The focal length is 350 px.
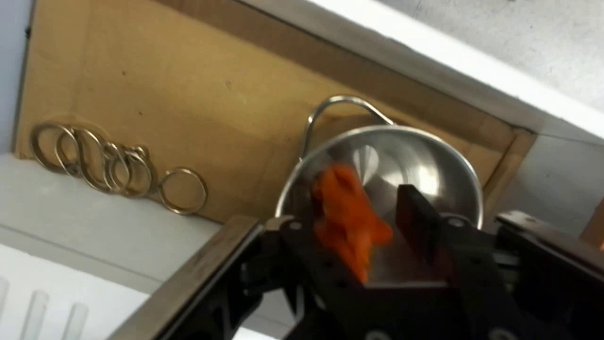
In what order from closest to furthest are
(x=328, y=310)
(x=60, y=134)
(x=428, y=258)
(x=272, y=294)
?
(x=328, y=310) → (x=428, y=258) → (x=272, y=294) → (x=60, y=134)

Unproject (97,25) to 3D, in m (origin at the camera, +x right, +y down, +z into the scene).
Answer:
(-0.125, -0.089, 0.213)

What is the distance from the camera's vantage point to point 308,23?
196 millimetres

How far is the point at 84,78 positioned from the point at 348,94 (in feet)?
0.56

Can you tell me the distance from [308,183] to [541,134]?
154 millimetres

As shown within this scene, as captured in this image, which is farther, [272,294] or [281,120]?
[281,120]

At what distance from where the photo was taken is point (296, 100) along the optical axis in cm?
22.9

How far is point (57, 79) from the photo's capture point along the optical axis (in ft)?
0.72

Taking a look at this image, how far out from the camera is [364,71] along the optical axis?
0.734 feet

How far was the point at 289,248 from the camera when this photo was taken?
0.11 m

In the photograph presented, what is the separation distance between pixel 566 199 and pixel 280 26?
191mm

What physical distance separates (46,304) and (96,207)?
0.198 ft

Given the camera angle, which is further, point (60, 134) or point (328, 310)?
point (60, 134)

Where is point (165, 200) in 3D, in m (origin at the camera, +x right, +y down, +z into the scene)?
(-0.095, 0.022, 0.243)

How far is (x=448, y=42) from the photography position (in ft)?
0.50

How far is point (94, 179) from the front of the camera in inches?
9.24

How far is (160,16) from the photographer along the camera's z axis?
21.3cm
